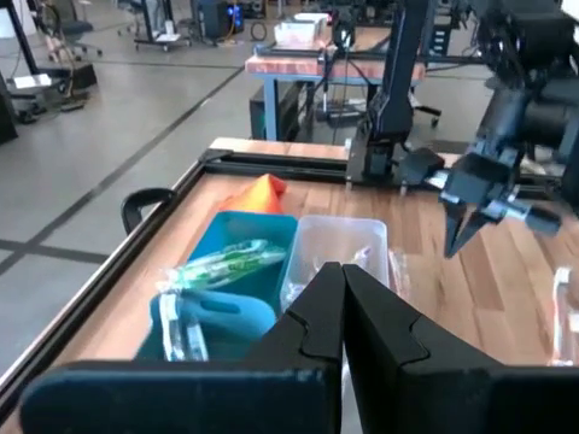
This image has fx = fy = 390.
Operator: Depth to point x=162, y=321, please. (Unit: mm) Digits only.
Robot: 420
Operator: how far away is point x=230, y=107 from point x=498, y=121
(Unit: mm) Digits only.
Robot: 3546
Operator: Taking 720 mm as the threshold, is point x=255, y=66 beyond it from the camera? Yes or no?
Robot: Yes.
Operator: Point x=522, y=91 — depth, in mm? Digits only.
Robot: 372
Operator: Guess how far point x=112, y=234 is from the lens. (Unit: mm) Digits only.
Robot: 2110
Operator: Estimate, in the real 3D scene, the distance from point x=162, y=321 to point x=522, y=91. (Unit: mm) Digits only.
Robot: 437
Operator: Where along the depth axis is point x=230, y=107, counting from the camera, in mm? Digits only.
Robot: 3729
